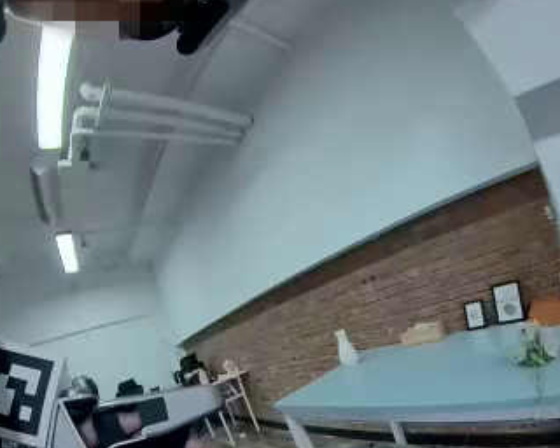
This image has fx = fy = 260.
What depth does the camera see the brick wall at (x=398, y=280) at? Answer in meters. Roughly is fine. Return JSON.
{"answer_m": 1.4}

What depth does the camera see the spot at (x=174, y=279) at? Answer in meters. Roughly is fine. Return JSON.
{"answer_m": 4.2}

What depth does the camera see the pale blue tabletop at (x=434, y=380) at? Answer in meters. Roughly is fine. Return JSON.
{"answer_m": 0.6}

